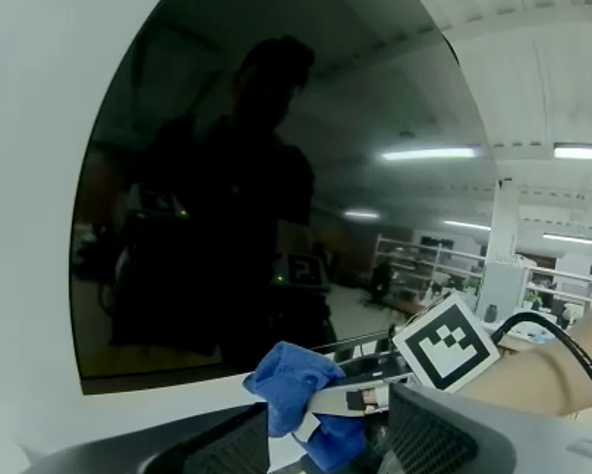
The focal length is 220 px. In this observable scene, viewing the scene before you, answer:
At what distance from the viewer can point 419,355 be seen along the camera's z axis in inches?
5.36

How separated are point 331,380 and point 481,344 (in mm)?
145

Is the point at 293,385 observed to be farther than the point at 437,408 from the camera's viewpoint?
Yes

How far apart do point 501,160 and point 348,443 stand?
3.366 metres

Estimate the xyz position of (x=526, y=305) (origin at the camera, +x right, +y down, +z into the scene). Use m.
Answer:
(2.369, 0.592, 1.500)

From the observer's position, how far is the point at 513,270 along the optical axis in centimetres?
197.3

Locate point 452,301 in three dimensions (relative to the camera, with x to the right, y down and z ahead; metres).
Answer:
(0.122, 0.046, 0.143)

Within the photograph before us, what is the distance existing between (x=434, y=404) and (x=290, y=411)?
17.3 centimetres

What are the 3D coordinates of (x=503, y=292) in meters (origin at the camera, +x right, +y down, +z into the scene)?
(2.472, 0.556, 1.934)

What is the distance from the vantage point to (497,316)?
1.846 m

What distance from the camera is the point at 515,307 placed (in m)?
1.734

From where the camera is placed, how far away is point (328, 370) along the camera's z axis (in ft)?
0.640

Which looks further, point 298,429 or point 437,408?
point 298,429

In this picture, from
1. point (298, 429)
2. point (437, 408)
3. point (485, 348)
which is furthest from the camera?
point (298, 429)

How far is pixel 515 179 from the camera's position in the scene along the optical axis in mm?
2570

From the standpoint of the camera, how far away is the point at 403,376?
142 millimetres

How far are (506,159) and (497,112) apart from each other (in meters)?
0.725

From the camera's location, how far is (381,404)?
14.5 centimetres

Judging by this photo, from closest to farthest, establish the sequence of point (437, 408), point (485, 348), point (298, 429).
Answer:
point (437, 408), point (485, 348), point (298, 429)

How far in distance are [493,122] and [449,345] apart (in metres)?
2.976

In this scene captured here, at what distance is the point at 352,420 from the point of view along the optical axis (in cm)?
16.7

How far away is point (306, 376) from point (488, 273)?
318.8 cm
